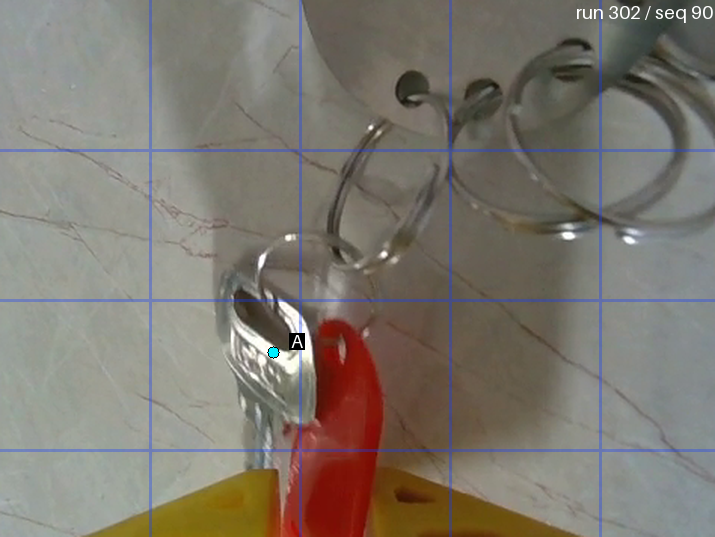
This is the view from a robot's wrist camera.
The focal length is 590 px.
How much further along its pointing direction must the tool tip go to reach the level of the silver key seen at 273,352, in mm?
Close to 5 mm.
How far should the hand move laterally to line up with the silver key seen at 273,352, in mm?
7 mm to the left to line up with the silver key seen at 273,352.
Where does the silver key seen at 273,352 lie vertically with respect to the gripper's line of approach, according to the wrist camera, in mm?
Just 24 mm up.
